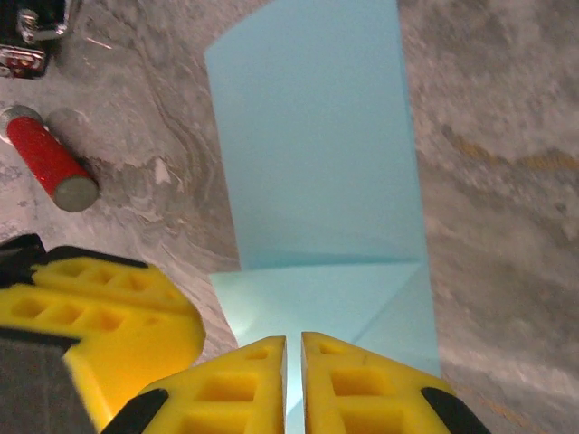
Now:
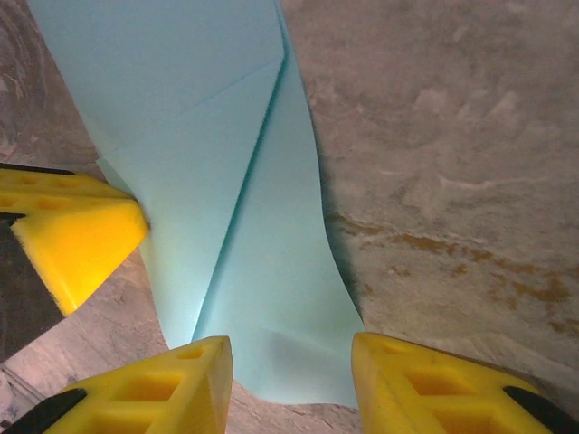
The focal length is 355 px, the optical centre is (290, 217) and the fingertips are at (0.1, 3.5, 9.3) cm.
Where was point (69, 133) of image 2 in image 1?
[215, 230]
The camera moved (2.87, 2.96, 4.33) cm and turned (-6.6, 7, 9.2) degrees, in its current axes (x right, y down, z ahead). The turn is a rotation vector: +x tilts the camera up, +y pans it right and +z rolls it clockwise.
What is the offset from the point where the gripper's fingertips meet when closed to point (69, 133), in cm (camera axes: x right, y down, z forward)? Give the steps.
In image 1: (215, 230)
Lens distortion: small
Corrected for the turn = (215, 230) rotated by (6.6, -7, -9.2) degrees = (168, 205)
Shift in x = 168 - 69 = 99 px
Pixels from centre = 168 - 290 = -122 px
Depth = (focal length · move right - pixels from centre · move ahead) / shift = (355 · 2.87 - (-122) · 4.33) / 99 = (1018.85 - (-528.26)) / 99 = 1547.11 / 99 = 15.6 cm
Right of the camera ≈ -9.8 cm
Down from the camera ≈ -3.8 cm
Offset = (right, down, depth) - fingertips = (-9.8, -3.8, 15.6) - (0.1, 3.5, 9.3) = (-9.9, -7.3, 6.3) cm
Between the fingers? no
